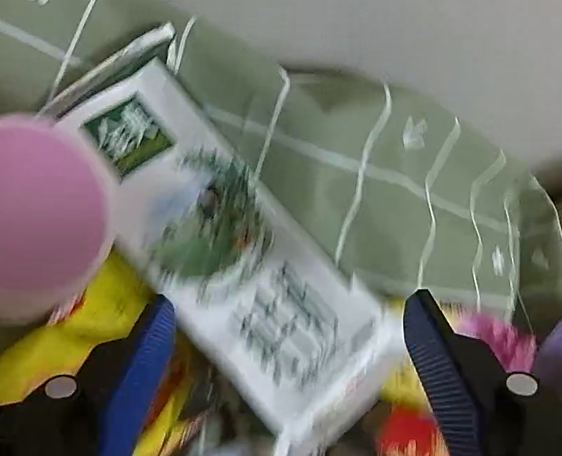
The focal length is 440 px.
Q1. Can the camera see the pink round cup right now? Return JSON.
A1. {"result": true}

Q2. Estimate how far from the lens the spot at [190, 378] is. Report lengths in cm. Return JSON.
A2. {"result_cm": 13.2}

Q3. How far does the spot at [535, 75] sit from the spot at [473, 89] in cm? Return JSON.
A3. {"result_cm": 3.6}

